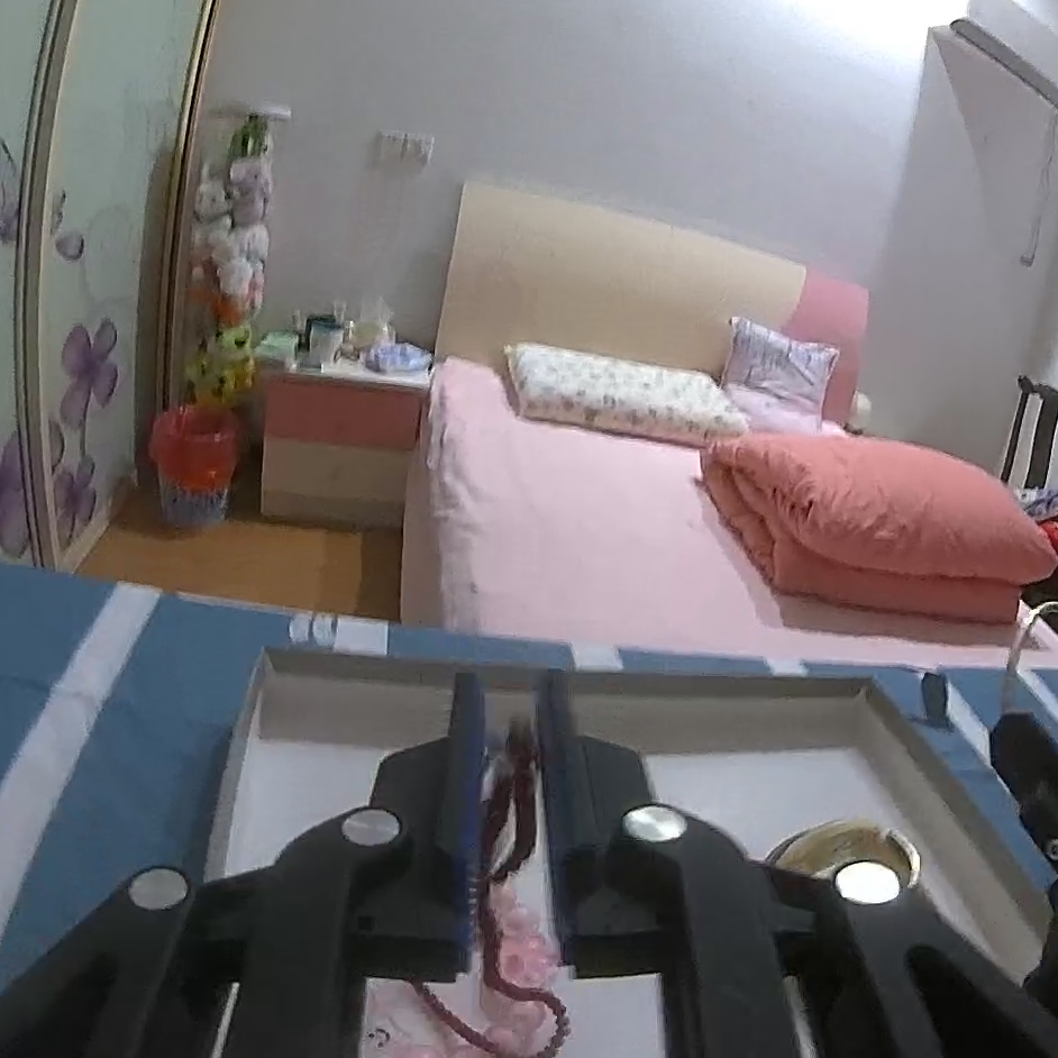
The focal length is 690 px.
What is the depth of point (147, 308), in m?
1.79
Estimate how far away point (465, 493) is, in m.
1.31
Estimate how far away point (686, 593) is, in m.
1.13
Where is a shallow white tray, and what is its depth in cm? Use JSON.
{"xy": [765, 757], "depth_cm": 32.6}
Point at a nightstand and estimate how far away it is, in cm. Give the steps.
Pixel: (340, 434)
Endpoints: (335, 521), (349, 361)
Size in the image = sqrt((349 - 335)^2 + (521 - 361)^2) = 161 px
True size ≈ 46.1 cm
Depth = focal length * true size / size in the image = 690 * 46.1 / 161 = 197.6 cm
